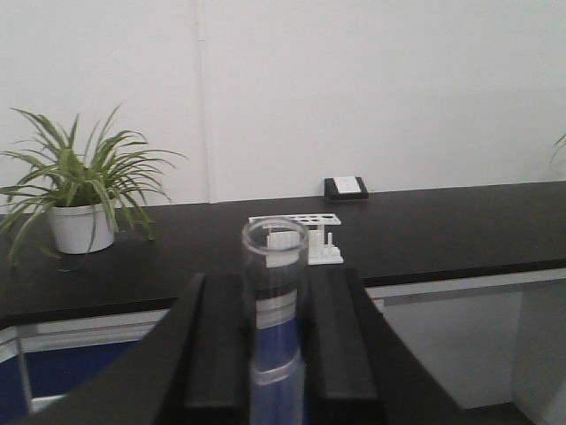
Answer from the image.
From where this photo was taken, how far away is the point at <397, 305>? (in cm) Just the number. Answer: 147
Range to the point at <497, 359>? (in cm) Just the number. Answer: 160
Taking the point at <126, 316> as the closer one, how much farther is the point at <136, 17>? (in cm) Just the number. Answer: 52
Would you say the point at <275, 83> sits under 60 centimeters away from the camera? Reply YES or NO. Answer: NO.
